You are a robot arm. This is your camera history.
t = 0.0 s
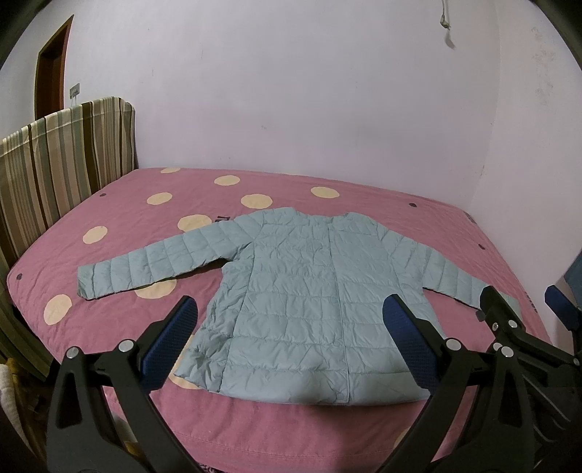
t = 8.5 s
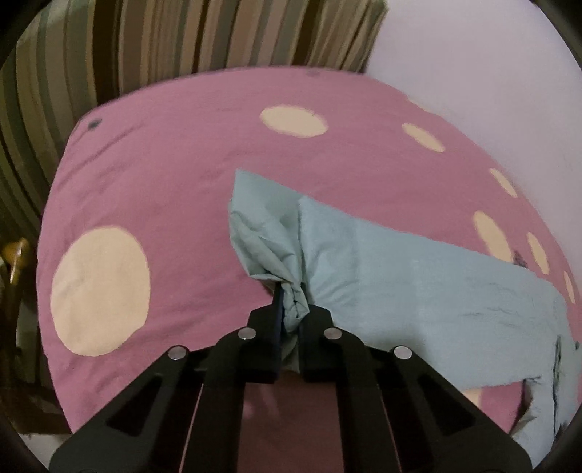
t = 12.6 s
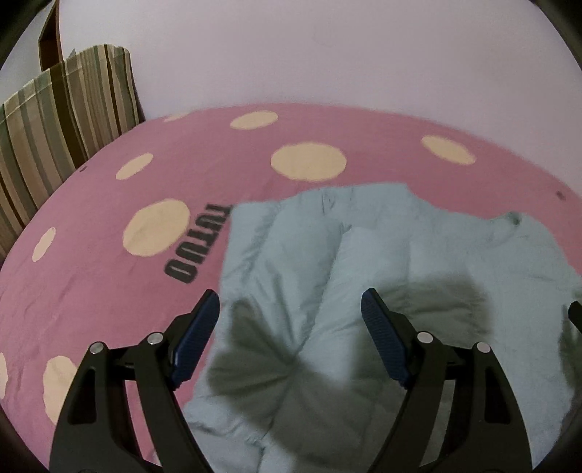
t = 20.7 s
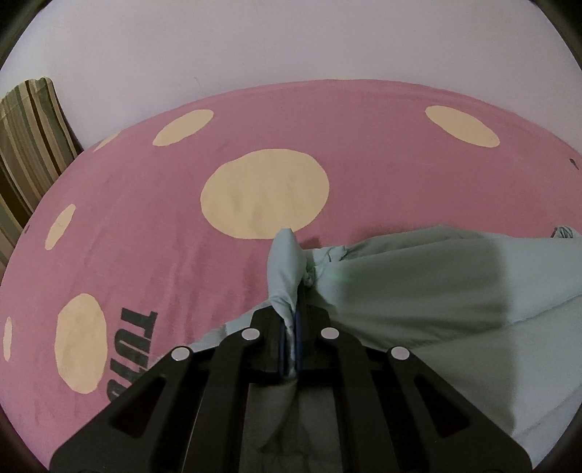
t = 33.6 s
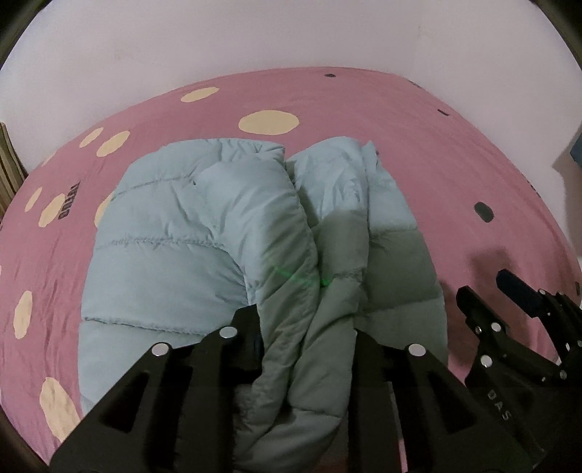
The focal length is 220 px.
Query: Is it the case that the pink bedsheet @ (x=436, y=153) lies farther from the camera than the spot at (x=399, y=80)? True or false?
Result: false
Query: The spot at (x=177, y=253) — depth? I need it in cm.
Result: 12
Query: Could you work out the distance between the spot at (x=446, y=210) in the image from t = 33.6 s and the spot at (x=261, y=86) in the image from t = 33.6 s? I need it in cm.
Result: 49
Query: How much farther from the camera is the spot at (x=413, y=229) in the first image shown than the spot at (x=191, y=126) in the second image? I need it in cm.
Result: 43
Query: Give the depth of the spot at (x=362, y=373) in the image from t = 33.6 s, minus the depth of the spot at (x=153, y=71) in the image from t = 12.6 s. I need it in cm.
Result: -45
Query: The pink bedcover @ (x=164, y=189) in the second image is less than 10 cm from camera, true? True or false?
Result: false
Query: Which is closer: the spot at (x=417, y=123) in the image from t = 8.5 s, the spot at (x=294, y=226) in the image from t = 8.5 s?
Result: spot at (x=294, y=226) in the image from t = 8.5 s
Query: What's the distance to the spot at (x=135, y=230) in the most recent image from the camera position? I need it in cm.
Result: 13
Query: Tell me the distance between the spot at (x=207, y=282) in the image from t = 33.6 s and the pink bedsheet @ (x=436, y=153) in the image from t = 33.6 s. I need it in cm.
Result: 40
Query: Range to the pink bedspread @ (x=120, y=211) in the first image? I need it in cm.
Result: 61
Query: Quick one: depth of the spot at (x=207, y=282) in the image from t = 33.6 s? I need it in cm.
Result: 11
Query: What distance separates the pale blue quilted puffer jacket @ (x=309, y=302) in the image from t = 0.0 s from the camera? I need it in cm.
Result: 39
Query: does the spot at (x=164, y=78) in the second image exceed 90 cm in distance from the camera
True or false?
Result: false
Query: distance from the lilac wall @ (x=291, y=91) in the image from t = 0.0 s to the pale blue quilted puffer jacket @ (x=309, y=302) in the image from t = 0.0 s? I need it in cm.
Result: 79
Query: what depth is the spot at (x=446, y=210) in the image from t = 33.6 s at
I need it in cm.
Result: 24
